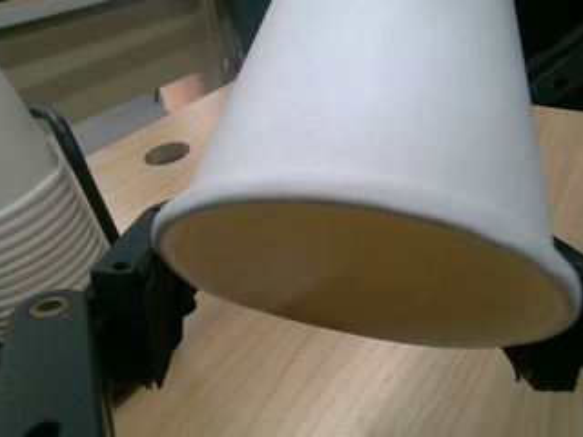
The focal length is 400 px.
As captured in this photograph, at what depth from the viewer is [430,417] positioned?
17.9 centimetres

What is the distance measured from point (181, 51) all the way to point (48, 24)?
0.53 meters

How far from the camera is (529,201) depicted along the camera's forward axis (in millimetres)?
56

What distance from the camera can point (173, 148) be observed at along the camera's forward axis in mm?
428

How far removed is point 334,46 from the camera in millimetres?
64

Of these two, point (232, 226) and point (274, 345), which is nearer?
point (232, 226)

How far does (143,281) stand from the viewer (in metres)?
0.07

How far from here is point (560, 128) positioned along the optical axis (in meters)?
0.37

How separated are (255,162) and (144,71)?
1.74m

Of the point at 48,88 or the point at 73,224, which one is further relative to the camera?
the point at 48,88

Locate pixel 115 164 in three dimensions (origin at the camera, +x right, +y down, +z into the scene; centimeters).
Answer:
(-18.6, -5.7, 41.4)

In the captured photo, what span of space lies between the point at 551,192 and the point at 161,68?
1.64 metres

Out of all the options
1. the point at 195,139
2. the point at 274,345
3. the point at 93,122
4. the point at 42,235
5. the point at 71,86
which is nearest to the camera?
the point at 42,235

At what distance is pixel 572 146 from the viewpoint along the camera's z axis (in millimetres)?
344

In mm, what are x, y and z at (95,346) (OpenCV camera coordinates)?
(-31, 20, 61)

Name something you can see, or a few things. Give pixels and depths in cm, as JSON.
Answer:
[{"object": "cup", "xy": [381, 117], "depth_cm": 5.5}]

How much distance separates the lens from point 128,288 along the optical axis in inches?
2.82

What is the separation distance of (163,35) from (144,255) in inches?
69.09
